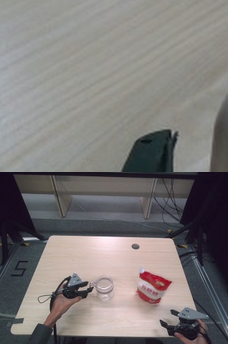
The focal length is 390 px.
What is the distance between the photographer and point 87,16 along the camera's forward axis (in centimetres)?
27.1

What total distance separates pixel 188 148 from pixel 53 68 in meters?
0.098

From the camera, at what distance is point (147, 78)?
8.70 inches

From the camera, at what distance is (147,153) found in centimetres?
9.2

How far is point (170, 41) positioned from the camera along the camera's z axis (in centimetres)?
24.0

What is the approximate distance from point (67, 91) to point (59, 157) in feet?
0.144

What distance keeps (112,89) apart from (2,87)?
0.062m

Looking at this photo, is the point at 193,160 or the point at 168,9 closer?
the point at 193,160

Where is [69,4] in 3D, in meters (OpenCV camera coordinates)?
(-0.028, -0.055, 0.285)

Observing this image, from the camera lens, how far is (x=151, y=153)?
91mm

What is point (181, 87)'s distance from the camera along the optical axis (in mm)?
211

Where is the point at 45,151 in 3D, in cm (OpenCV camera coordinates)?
(-3.3, 3.2, 19.8)

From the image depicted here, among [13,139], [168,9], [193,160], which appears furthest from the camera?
[168,9]

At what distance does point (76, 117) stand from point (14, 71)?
5.5 centimetres

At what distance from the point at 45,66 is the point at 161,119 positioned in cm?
8.2

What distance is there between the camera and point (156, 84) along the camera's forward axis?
0.217 metres

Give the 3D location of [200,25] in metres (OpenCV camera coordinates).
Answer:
(0.055, -0.039, 0.246)

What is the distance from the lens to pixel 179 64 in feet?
0.735

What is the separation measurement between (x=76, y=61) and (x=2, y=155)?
7.1 cm

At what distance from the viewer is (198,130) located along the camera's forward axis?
7.44 inches

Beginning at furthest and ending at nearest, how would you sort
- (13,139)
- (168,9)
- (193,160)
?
(168,9)
(13,139)
(193,160)
